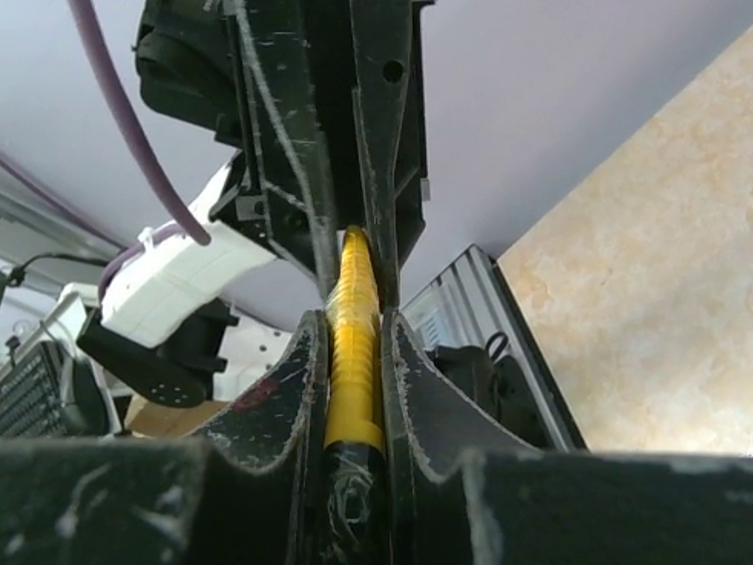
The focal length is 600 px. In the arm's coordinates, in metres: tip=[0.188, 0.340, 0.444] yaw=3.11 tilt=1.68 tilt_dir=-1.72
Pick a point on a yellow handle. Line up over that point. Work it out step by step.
Yellow handle: pixel (353, 313)
Going straight down, the gripper lands: below the image
Gap right in the image ≈ 0.008 m
Gap up in the image ≈ -0.008 m (measured in the arm's xy plane; from this camera angle, the point appears above the landing spot)
Image right, in the arm's axes = (cos(yaw), sin(yaw)) = (cos(3.11), sin(3.11)) = (-1.000, 0.032)
Image up, in the arm's axes = (-sin(yaw), cos(yaw)) = (-0.032, -1.000)
Move = gap right × image right + gap up × image up = 0.008 × (-1.000, 0.032) + (-0.008) × (-0.032, -1.000) = (-0.008, 0.008) m
Goal = tip + move = (0.188, 0.340) + (-0.008, 0.008) = (0.180, 0.348) m
Distance to move = √((-0.008)² + 0.008²) = 0.011 m
Already lined up (within 0.02 m)? 0.011 < 0.02, so yes
